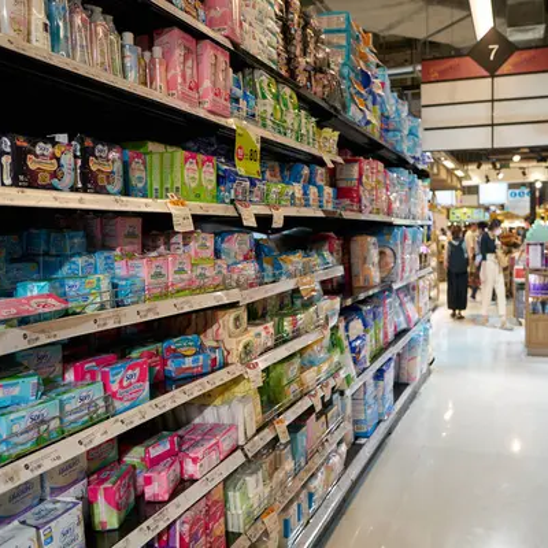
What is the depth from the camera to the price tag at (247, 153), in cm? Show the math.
Edges: (245, 125), (245, 175)
Actual span across the view ≈ 20.0 cm
Apparent span = 175 − 125 = 50 px
Focal length ≈ 570 px
Distance = focal length × actual span / apparent span = 570 × 20.0 / 50 = 228.0 cm
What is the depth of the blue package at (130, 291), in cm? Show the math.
Edges: (112, 290), (145, 290)
Actual span across the view ≈ 9.7 cm
Apparent span = 145 − 112 = 33 px
Distance = focal length × actual span / apparent span = 570 × 9.7 / 33 = 167.5 cm
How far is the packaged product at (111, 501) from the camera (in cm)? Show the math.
Edges: (113, 463), (113, 530)
Actual span across the view ≈ 19.5 cm
Apparent span = 530 − 463 = 67 px
Distance = focal length × actual span / apparent span = 570 × 19.5 / 67 = 165.9 cm
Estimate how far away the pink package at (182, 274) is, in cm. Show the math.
Edges: (182, 253), (182, 294)
Actual span across the view ≈ 13.5 cm
Apparent span = 294 − 253 = 41 px
Distance = focal length × actual span / apparent span = 570 × 13.5 / 41 = 187.7 cm
